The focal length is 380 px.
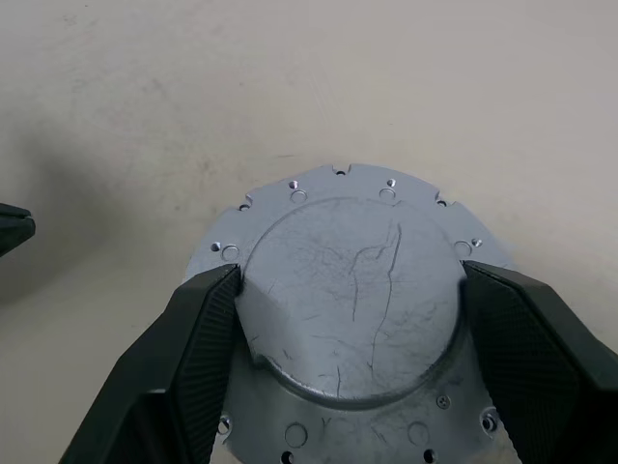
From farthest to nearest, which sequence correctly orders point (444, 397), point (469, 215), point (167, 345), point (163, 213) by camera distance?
point (163, 213) > point (469, 215) > point (444, 397) > point (167, 345)

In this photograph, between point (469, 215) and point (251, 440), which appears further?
point (469, 215)

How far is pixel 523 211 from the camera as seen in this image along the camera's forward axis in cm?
14.7

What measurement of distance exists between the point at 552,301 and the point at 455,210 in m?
0.043

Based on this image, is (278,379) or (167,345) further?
(278,379)

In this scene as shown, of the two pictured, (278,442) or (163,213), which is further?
(163,213)

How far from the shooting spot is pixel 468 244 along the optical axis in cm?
10.2

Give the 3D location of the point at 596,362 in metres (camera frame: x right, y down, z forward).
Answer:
(0.045, 0.020, 0.058)

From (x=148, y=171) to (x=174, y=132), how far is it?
25 mm

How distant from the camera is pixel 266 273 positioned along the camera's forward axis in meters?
0.097

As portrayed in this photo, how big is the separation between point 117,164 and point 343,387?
5.57 inches

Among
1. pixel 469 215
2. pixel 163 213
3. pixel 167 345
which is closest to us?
pixel 167 345

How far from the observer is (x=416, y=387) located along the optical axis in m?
0.083

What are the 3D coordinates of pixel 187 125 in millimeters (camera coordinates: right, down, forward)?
(-56, -51, 180)

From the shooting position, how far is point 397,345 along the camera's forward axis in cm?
8.6

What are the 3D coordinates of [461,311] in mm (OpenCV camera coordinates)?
(38, 19, 92)

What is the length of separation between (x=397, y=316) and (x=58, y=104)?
0.647 ft

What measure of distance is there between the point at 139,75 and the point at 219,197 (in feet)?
0.316

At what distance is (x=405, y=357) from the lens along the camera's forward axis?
85mm

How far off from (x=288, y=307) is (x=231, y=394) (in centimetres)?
2.3

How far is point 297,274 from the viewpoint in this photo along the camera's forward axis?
0.314ft

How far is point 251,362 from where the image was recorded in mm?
89

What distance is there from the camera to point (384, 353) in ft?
0.280
